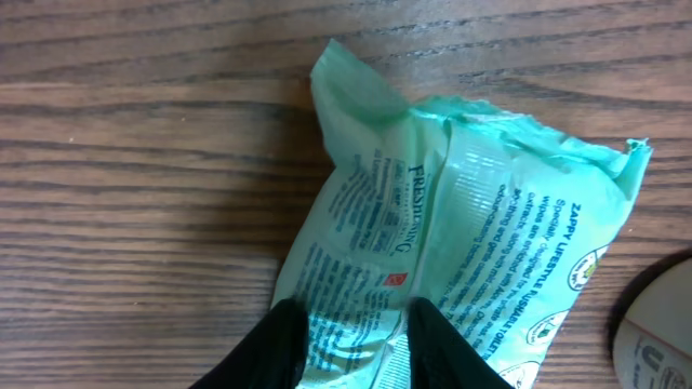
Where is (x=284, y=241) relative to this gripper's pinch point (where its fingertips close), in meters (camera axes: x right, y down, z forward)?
(-0.018, -0.019, 0.013)

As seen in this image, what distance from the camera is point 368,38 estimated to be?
0.302 ft

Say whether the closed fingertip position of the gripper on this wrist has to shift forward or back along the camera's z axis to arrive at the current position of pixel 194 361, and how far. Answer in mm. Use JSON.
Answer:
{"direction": "forward", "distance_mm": 26}

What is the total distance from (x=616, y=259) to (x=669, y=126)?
4.2 centimetres

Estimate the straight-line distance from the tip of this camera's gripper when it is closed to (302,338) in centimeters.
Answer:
1.2

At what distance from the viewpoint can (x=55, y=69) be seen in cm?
9.4

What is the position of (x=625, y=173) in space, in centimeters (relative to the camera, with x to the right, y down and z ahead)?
(7.1, -0.6, 8.8)

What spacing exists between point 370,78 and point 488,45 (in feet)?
0.113

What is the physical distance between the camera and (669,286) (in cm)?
10.5

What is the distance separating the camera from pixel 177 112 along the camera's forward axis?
97 mm

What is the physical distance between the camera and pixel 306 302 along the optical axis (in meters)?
0.090

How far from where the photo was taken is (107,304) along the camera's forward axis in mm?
114

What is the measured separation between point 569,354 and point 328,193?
0.346 feet

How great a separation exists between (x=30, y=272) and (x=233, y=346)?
0.068 m

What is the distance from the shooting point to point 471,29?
9.2cm

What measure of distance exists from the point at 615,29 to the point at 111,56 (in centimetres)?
13.4

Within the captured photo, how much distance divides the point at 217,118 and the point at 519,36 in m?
0.084

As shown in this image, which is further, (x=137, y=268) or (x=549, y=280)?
(x=137, y=268)

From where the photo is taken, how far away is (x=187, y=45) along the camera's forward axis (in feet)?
0.303

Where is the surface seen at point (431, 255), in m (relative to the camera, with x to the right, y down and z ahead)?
(0.021, 0.015, 0.088)

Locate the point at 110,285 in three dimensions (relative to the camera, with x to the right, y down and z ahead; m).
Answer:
(-0.076, 0.029, 0.113)

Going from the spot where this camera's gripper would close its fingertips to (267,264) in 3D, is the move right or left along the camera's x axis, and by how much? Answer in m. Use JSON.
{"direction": "left", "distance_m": 0.024}

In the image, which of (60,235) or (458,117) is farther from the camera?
(60,235)

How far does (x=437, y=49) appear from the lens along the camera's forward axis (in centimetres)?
9.3

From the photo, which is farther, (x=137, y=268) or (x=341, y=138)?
(x=137, y=268)
